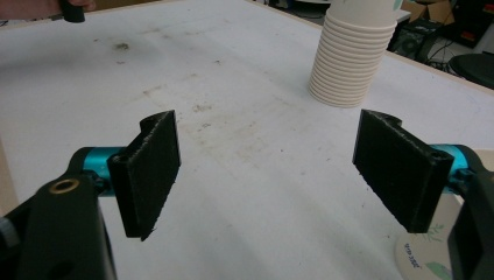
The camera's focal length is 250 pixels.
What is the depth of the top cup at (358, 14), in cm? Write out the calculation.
Actual span ≈ 5.9 cm
Edges: (330, 14), (395, 14)
Span in pixels = 395 − 330 = 65 px
Depth = focal length × actual span ÷ span in pixels = 250 × 5.9 ÷ 65 = 22.7 cm
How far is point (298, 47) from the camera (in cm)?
42.6
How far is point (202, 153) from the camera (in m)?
0.237
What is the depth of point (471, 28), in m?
2.064
